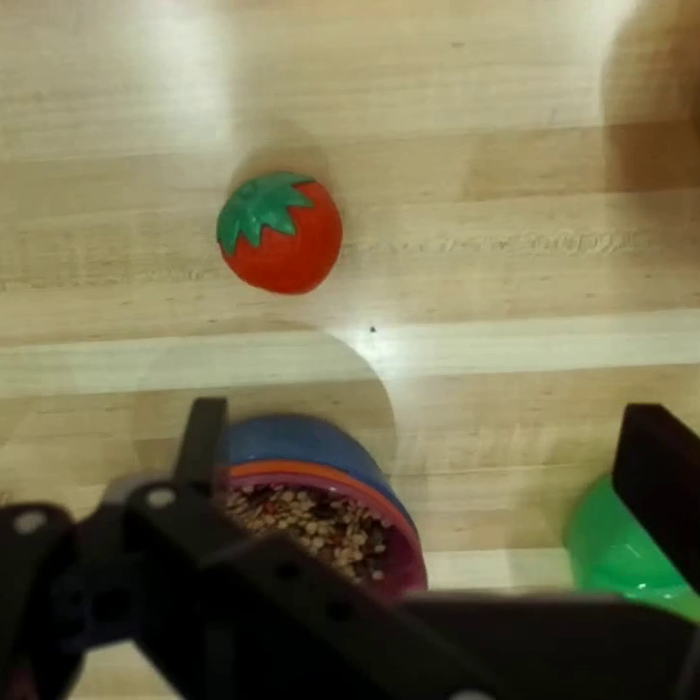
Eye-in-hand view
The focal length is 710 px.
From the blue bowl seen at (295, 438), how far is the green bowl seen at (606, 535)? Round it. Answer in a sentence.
The Euclidean distance from the blue bowl seen at (295, 438) to the green bowl seen at (606, 535) measures 6 inches.

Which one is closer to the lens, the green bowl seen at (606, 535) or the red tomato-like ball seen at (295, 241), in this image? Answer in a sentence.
In the comparison between the green bowl seen at (606, 535) and the red tomato-like ball seen at (295, 241), the closer to the camera is the red tomato-like ball.

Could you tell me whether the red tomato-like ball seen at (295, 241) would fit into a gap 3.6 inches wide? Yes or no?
Yes

